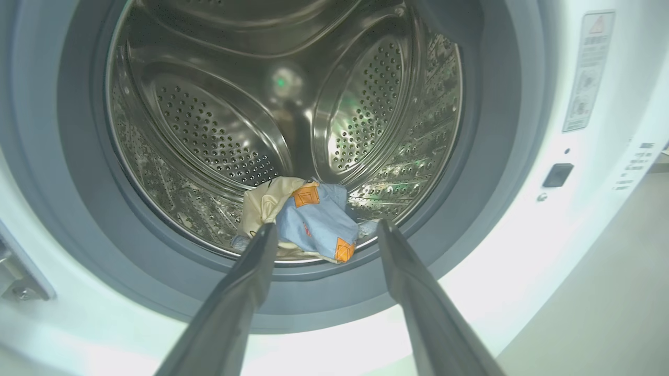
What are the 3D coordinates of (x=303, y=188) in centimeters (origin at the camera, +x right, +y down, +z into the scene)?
(-3.9, 0.8, 32.4)

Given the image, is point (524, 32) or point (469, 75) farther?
point (469, 75)

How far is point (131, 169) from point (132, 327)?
12.3cm

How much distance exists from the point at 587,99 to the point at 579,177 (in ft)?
0.240

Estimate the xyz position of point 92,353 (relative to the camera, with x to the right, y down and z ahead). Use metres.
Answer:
(-0.192, 0.135, 0.190)

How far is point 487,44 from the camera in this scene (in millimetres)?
149

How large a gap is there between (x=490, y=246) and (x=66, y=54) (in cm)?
32.0

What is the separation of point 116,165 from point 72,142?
0.174 ft

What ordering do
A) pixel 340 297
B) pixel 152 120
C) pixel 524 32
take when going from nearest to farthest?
pixel 524 32
pixel 340 297
pixel 152 120

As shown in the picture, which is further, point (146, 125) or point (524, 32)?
point (146, 125)

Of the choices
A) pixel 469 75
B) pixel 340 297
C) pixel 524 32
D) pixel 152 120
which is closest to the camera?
pixel 524 32

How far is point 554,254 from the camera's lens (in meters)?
0.241

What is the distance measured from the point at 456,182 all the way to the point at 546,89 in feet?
0.323

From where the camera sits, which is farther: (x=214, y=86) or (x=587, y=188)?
(x=214, y=86)

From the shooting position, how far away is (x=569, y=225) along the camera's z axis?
22.3cm

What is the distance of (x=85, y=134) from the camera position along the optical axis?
0.139 metres

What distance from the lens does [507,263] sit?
0.839ft

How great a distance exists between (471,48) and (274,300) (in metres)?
0.265

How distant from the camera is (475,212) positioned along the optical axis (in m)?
0.210

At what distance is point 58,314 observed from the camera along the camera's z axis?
0.166m

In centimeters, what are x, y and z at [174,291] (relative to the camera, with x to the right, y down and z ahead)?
(-12.2, 8.3, 19.2)

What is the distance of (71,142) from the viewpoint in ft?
0.422

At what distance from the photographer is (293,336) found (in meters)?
0.253
